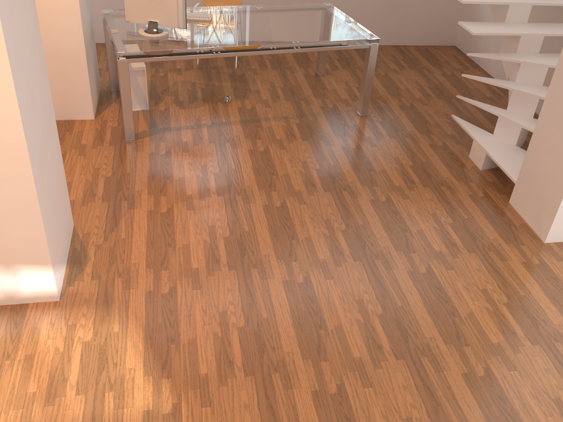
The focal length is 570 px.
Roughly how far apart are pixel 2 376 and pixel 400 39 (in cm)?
594

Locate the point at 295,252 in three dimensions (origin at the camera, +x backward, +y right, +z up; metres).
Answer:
(-3.71, 0.09, -0.26)

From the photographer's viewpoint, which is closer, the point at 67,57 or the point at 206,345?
the point at 206,345

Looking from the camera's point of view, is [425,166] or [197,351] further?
[425,166]

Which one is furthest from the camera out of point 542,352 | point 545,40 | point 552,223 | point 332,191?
point 545,40

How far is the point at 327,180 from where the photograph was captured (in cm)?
444

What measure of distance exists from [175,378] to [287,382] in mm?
553

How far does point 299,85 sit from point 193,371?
374 cm

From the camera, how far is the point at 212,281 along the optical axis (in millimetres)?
3436

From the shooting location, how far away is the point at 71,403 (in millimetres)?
2709

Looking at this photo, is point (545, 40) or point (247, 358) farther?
point (545, 40)

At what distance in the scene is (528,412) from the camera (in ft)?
9.24

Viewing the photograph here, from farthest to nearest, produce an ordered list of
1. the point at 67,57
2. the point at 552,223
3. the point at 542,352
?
the point at 67,57 > the point at 552,223 > the point at 542,352

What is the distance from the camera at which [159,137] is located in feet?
15.8

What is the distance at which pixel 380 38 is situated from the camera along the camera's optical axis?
7064 millimetres

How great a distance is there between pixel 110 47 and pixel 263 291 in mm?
3082

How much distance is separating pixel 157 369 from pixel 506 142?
11.2 feet

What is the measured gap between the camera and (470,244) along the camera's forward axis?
3886 mm

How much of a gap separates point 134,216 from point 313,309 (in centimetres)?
142

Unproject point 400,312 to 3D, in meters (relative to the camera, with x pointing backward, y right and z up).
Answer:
(-3.32, 0.68, -0.59)

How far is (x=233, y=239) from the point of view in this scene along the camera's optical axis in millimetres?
3776

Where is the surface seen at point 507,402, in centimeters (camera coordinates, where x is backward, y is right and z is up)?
(-285, 112, -95)

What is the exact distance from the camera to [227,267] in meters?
3.54
